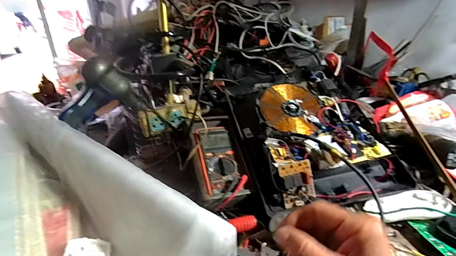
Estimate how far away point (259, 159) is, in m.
0.503
